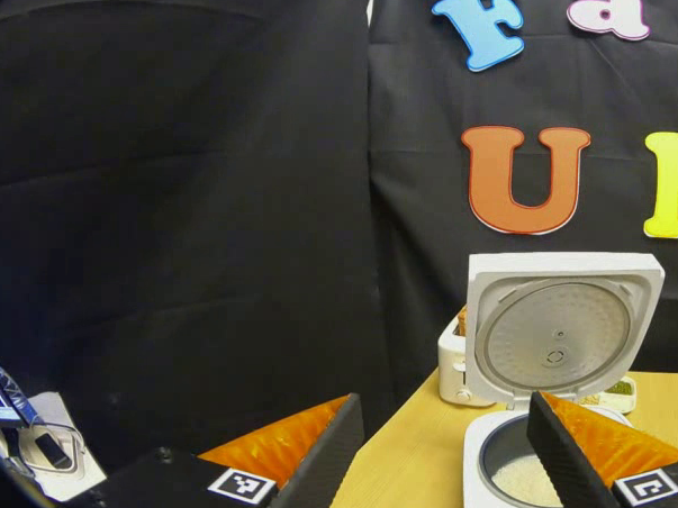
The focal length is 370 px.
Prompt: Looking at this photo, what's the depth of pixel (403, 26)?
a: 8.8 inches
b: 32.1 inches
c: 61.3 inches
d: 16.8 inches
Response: b: 32.1 inches

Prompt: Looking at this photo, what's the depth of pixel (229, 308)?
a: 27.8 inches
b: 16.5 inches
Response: a: 27.8 inches

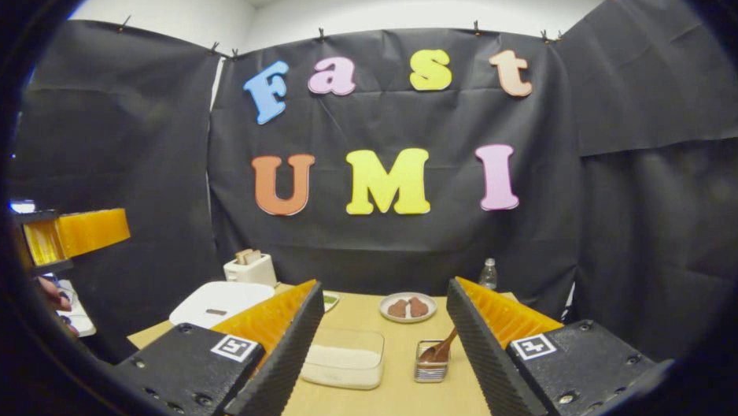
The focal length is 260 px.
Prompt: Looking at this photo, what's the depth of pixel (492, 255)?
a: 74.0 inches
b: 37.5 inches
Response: b: 37.5 inches

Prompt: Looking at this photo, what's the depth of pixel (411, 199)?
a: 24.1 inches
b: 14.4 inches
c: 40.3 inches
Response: c: 40.3 inches

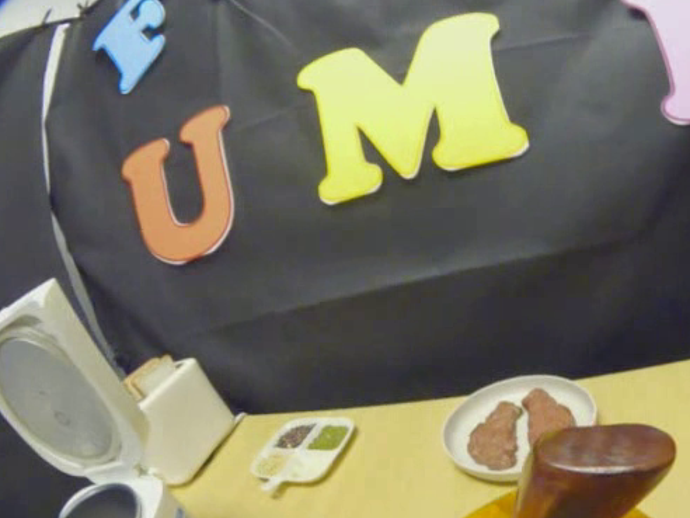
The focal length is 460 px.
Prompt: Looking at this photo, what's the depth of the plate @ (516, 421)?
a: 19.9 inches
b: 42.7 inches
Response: a: 19.9 inches

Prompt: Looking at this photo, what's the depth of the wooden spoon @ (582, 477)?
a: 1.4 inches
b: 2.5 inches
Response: b: 2.5 inches

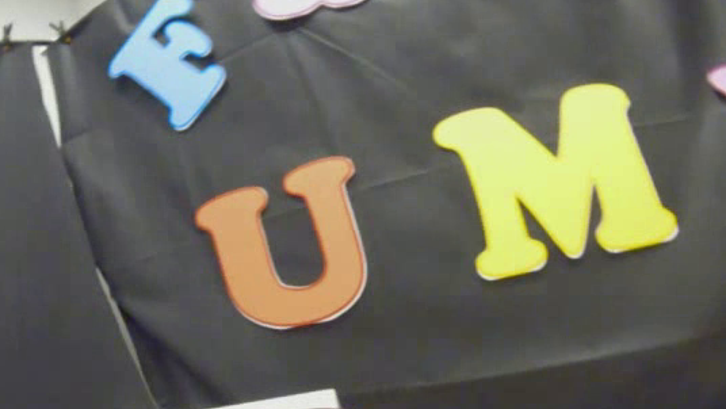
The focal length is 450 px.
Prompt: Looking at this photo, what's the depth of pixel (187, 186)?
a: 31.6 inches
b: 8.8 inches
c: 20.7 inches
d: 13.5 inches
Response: a: 31.6 inches

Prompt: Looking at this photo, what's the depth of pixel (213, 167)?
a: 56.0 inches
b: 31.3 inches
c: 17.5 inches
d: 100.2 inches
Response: b: 31.3 inches

